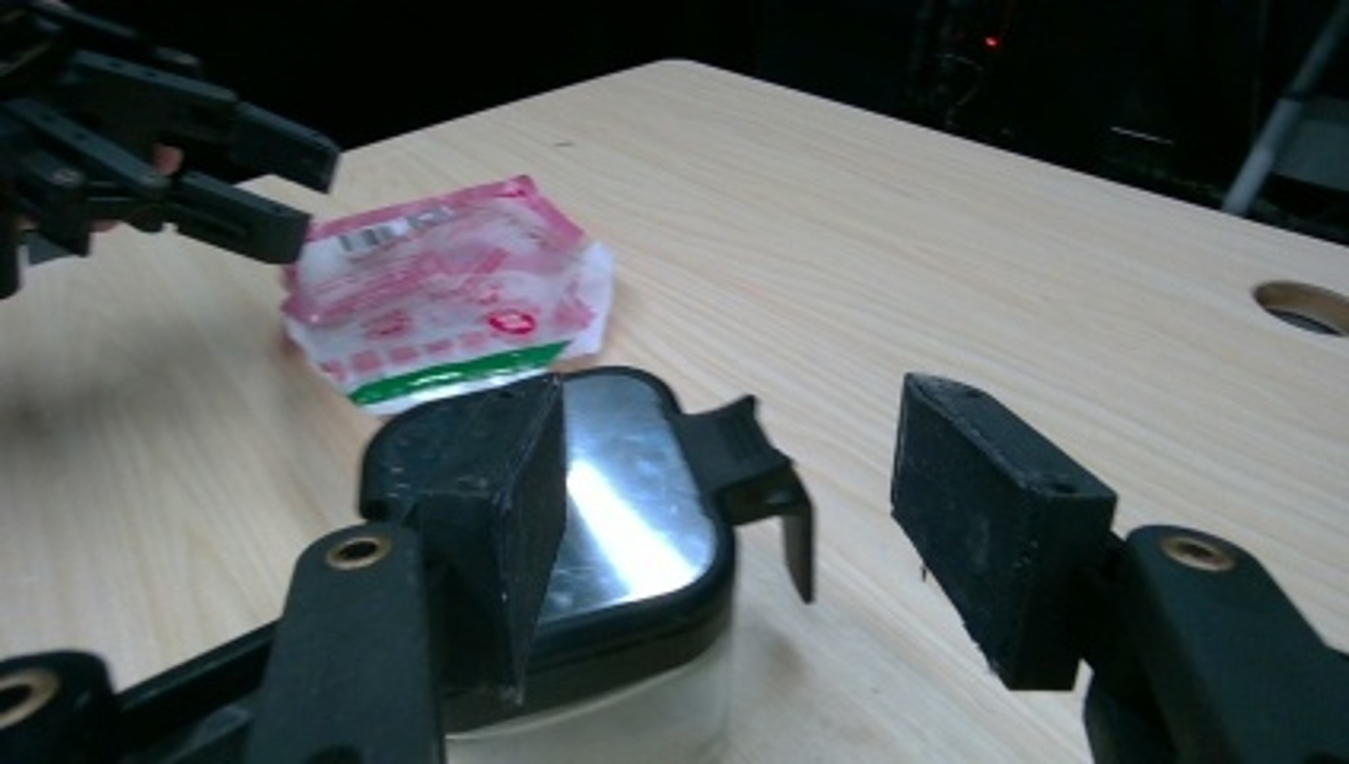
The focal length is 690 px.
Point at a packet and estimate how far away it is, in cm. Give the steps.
Location: (453, 284)
Edges: (291, 335), (608, 251)
Apparent span = sqrt((608 - 291)**2 + (335 - 251)**2) = 328 px
Actual span ~ 15.2 cm
Distance from the camera = focal length * actual span / apparent span = 690 * 15.2 / 328 = 32.0 cm
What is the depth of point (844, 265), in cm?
37.8
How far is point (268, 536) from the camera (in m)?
0.245
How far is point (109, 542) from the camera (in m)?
0.244
